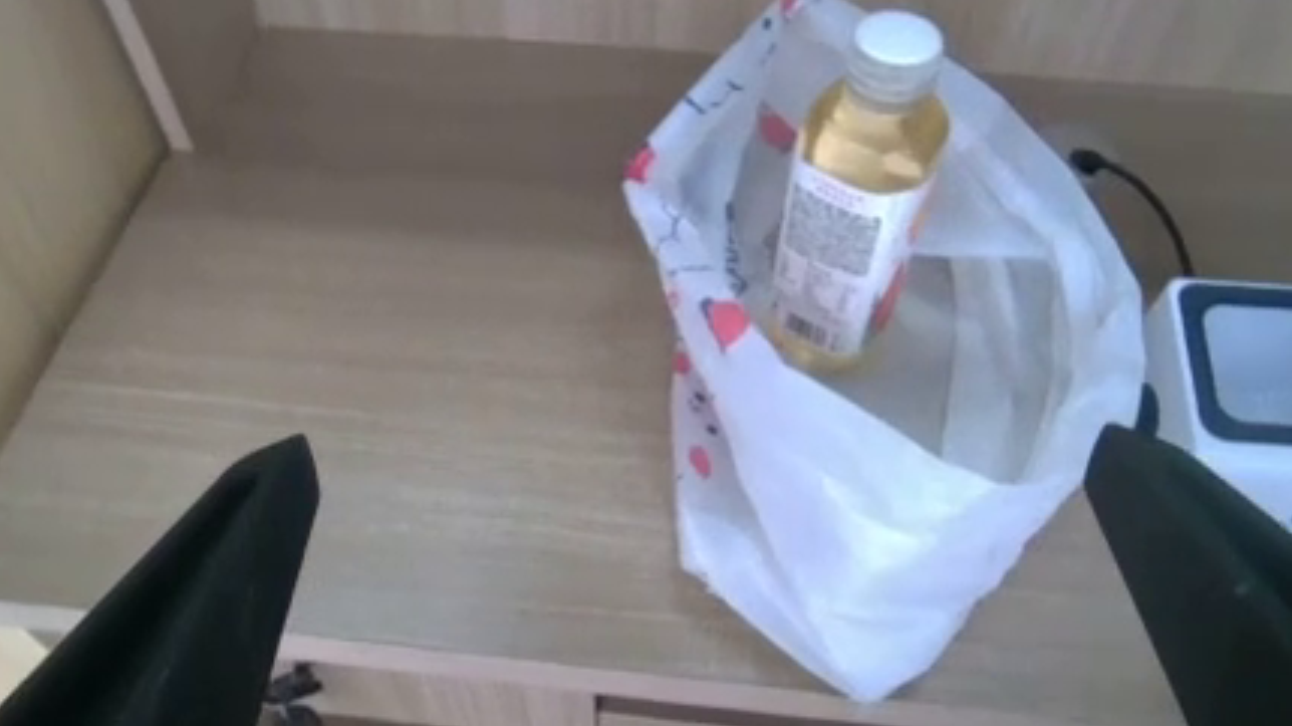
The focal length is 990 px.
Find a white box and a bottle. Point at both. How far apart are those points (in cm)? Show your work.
White box: pixel (1263, 381), depth ≈ 44.1 cm
Bottle: pixel (877, 128), depth ≈ 40.5 cm
Offset in the image plane ≈ 20.8 cm
Depth offset = 44.1 − 40.5 = 3.6 cm
Distance = √(offset in the image plane² + depth offset²) = √(20.8² + 3.6²) = 21.1 cm
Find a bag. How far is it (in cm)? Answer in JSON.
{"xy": [877, 480], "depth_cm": 35.0}
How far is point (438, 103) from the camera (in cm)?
63.1
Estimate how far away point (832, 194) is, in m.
0.428
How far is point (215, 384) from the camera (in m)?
0.505
